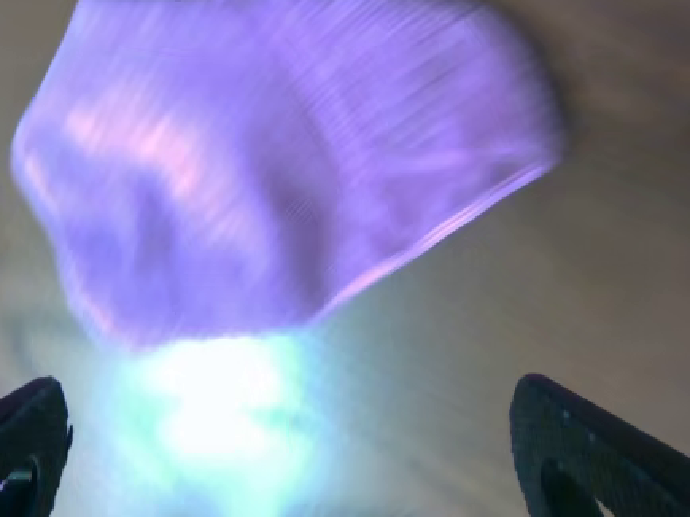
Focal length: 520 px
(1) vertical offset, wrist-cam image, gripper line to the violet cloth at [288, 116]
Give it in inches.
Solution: 0.8 inches up.
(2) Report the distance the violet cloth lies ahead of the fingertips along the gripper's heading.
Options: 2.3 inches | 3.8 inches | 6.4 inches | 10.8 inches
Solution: 6.4 inches
